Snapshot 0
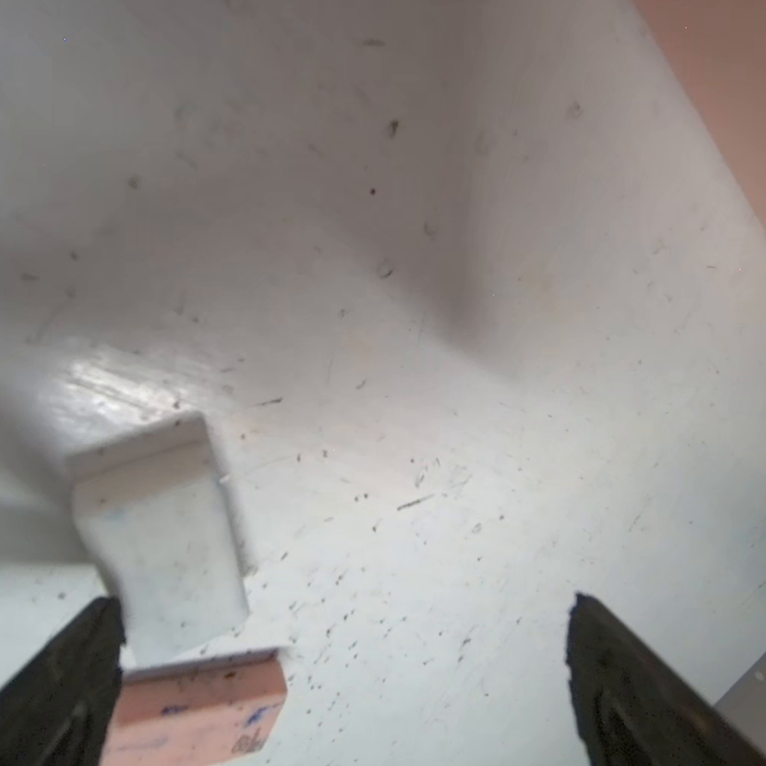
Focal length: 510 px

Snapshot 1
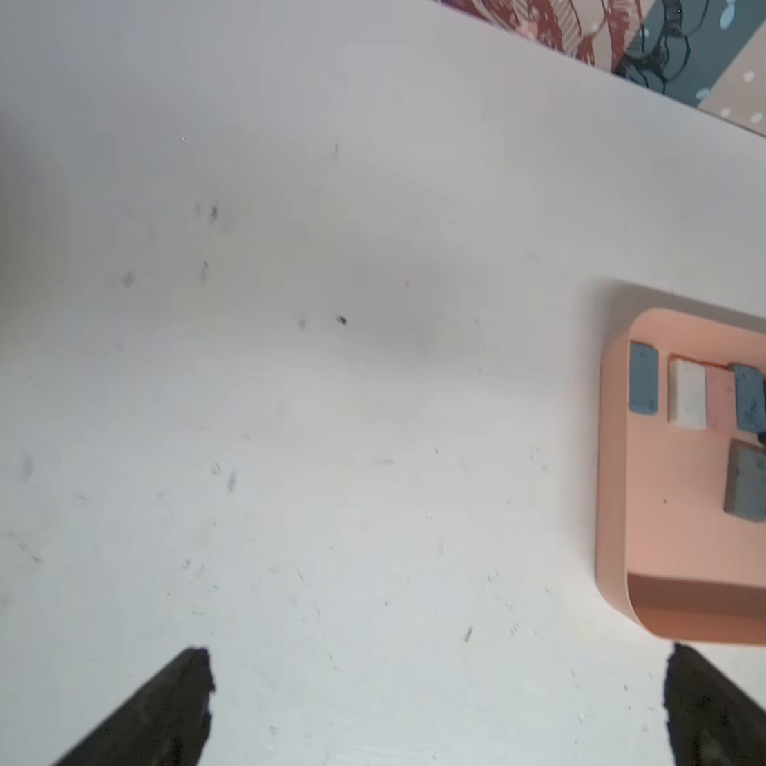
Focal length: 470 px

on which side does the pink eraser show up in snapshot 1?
Right.

